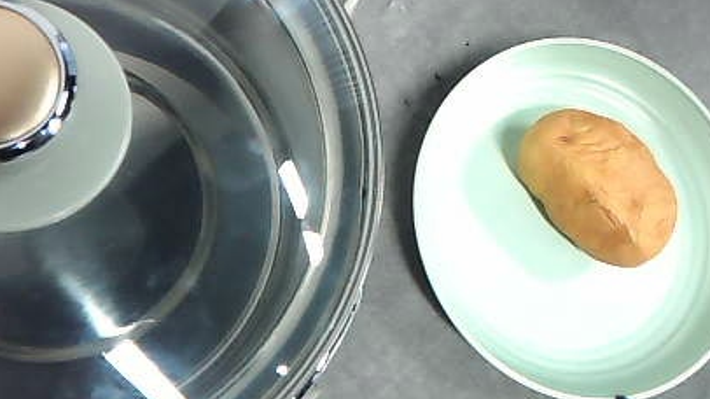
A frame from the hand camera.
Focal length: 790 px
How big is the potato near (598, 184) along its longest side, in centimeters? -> About 9.5 centimeters.
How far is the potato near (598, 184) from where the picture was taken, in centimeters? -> About 41.9 centimeters.
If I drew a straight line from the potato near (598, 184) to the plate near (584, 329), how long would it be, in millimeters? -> About 85 millimeters.
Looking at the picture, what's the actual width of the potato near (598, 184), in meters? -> About 0.064 meters.
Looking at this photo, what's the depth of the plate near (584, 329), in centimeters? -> About 44.8 centimeters.
